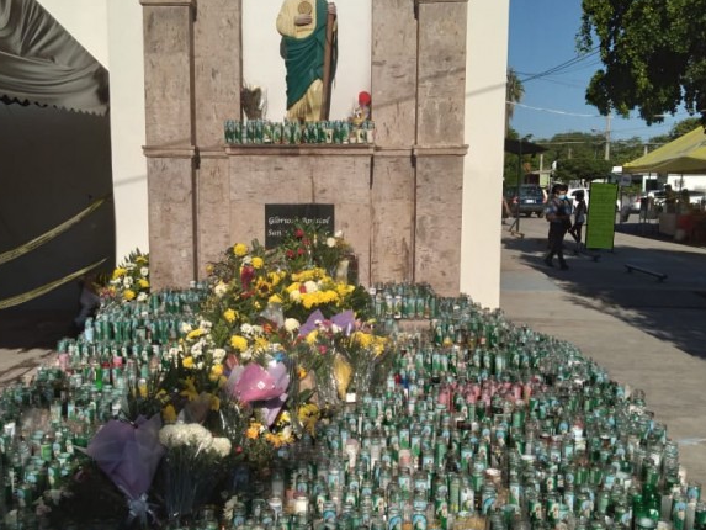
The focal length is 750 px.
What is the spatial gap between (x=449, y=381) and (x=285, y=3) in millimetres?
5614

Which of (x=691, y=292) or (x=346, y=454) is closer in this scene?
(x=346, y=454)

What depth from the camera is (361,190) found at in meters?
8.53

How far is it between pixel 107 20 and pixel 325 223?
3.81 m

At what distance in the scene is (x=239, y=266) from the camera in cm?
713

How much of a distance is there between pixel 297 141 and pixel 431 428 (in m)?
4.91

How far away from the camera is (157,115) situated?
8.56 m

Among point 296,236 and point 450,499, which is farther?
point 296,236

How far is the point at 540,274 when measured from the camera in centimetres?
1493

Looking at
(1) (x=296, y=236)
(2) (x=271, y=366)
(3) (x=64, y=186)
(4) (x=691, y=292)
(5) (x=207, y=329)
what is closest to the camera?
(2) (x=271, y=366)

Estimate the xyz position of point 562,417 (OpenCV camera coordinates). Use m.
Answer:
(1.28, 0.93, 4.63)

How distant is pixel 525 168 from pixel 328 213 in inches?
2251

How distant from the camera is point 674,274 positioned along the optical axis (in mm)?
15113

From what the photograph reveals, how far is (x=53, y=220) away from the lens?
33.9 feet

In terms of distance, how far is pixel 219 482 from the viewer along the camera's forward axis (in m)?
3.59

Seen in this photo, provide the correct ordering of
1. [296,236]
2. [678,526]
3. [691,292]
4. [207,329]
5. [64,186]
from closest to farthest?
[678,526]
[207,329]
[296,236]
[64,186]
[691,292]

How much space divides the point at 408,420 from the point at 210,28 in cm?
619

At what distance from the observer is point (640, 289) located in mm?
12935

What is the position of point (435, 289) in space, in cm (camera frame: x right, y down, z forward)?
(96, 28, 875)

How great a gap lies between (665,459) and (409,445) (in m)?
1.37

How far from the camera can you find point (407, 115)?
8851 millimetres

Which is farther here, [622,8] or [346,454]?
[622,8]

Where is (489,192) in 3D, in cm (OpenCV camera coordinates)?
(165, -87, 913)
